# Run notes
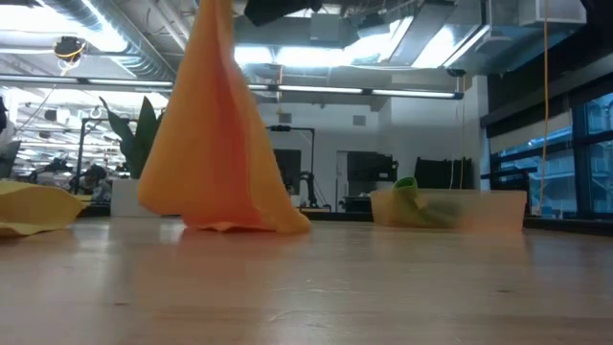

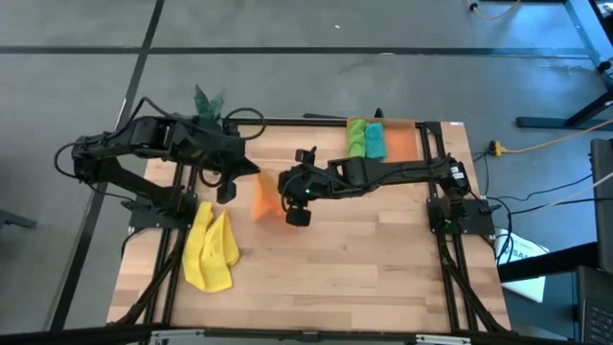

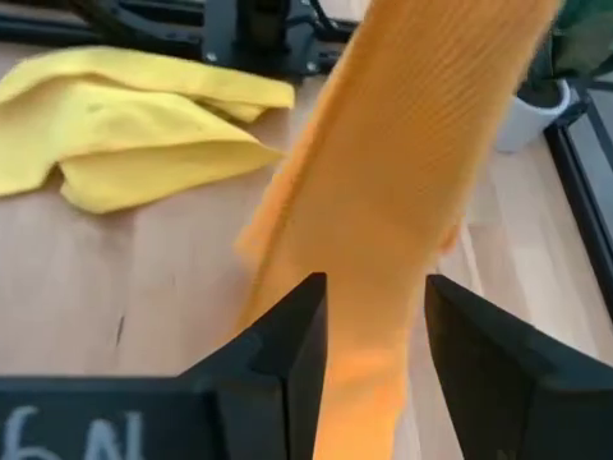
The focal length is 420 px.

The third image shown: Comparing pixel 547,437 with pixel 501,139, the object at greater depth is pixel 501,139.
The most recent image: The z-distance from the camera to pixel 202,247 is 37.9 cm.
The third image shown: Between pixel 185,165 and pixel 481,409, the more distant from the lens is pixel 185,165.
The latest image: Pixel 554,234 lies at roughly 45.4 cm from the camera.
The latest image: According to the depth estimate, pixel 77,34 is 43.5 cm from the camera.
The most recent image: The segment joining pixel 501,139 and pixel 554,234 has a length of 12.4 cm.
